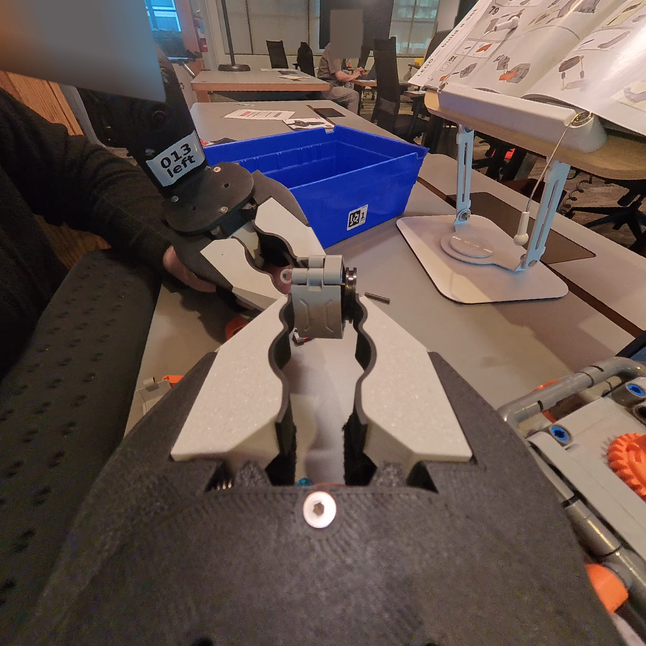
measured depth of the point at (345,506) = 5.0 cm
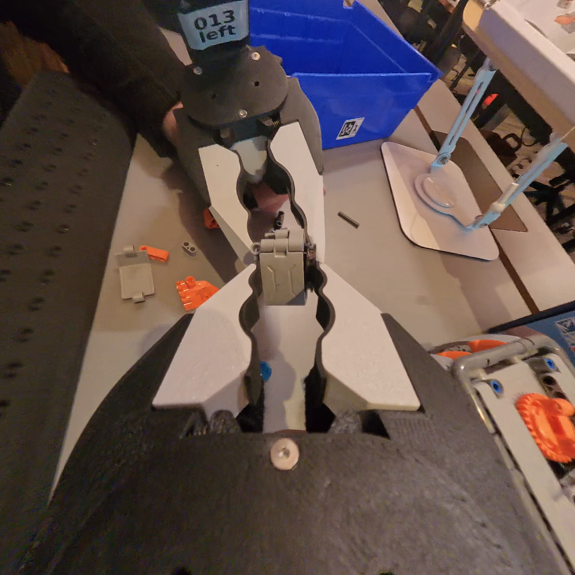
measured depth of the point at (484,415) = 10.7 cm
